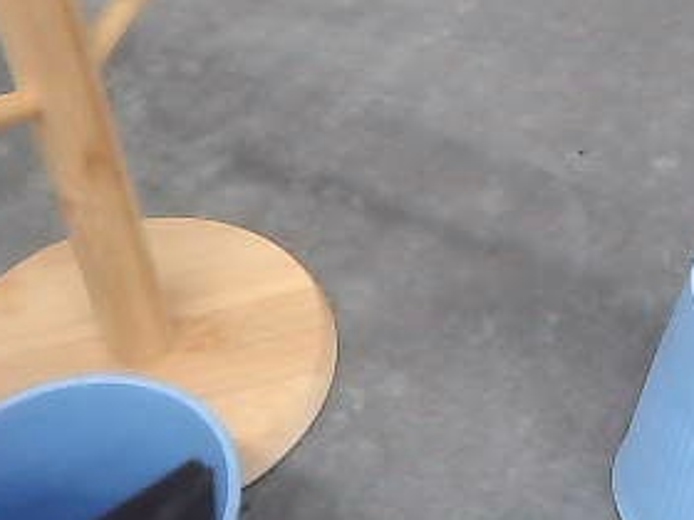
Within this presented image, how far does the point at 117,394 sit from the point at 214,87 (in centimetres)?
29.6

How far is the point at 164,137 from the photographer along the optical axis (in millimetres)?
563

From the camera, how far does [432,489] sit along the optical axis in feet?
1.346

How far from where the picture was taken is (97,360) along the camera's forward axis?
0.448 meters

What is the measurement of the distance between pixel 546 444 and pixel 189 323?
0.148 meters

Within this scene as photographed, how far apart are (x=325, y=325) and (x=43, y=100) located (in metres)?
0.157

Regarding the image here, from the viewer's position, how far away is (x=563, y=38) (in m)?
0.603

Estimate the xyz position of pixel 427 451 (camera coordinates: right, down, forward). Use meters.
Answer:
(0.030, 0.072, 0.422)

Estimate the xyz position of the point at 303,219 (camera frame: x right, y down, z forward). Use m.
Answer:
(-0.019, -0.019, 0.515)

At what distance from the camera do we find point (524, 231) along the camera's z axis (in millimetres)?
499

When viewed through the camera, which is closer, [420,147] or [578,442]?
[578,442]

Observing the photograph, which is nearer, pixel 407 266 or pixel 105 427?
pixel 105 427

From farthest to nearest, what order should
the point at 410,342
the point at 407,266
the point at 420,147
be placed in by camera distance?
1. the point at 420,147
2. the point at 407,266
3. the point at 410,342

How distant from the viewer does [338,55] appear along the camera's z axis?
604 mm

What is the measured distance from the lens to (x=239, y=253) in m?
0.483

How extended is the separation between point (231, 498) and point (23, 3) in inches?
5.74

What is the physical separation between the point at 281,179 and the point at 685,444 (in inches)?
10.05

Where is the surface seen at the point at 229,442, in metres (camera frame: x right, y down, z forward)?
(-0.030, 0.048, 0.305)

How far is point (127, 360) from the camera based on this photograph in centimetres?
43.7

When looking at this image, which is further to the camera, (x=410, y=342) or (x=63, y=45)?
(x=410, y=342)

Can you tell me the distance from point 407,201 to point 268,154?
0.076 metres

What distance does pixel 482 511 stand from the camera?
0.402m

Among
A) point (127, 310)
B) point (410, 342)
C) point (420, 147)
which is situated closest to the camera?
point (127, 310)
